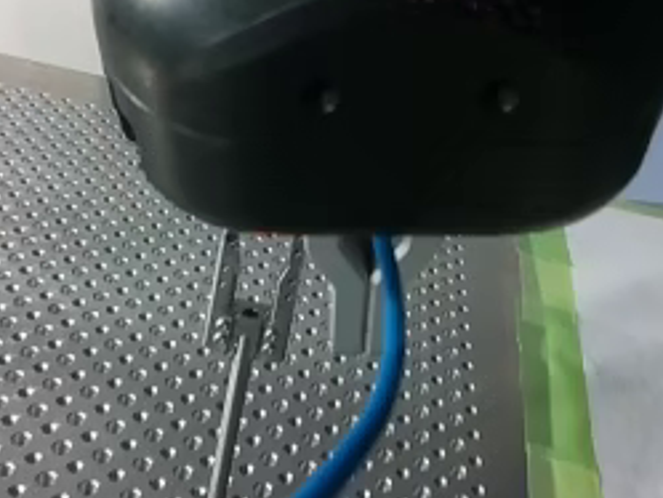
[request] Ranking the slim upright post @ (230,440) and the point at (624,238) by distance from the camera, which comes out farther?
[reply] point at (624,238)
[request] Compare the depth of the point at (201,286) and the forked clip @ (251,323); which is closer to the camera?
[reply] forked clip @ (251,323)
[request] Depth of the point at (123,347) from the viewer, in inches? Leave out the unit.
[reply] 17.9
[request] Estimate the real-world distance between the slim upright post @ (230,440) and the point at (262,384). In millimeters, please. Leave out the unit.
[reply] 110
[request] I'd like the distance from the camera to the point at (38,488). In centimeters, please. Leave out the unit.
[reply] 36.3
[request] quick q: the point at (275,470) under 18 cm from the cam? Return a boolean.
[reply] false
